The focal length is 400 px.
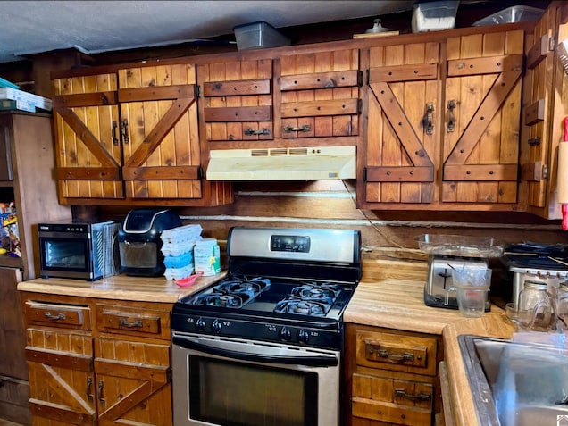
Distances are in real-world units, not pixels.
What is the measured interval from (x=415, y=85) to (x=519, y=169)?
0.58m

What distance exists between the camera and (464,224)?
2.08m

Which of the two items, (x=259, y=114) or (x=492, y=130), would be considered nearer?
(x=492, y=130)

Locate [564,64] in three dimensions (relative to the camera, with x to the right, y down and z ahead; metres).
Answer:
(0.96, -0.51, 1.35)

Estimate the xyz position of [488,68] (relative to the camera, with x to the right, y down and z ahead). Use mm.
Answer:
(884, -624, 1705)

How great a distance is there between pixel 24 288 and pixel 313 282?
163 centimetres

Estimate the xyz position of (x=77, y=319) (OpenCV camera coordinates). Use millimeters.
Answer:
(-1110, 571, 2128)

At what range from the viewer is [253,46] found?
208 cm

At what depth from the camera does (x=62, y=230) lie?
225 cm

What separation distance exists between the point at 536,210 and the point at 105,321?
2092mm

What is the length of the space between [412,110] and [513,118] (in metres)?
0.42

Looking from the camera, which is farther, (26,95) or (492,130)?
(26,95)

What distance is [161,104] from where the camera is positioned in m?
2.17

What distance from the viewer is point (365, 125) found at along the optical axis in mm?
1902

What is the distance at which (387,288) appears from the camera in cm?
204

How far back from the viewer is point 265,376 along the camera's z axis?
178 cm

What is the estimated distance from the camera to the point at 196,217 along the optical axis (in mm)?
2579

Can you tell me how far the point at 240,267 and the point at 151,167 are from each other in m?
0.77

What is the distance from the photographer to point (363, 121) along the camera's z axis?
1906mm

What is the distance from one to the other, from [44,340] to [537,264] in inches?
99.0

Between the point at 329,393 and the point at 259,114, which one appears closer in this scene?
the point at 329,393
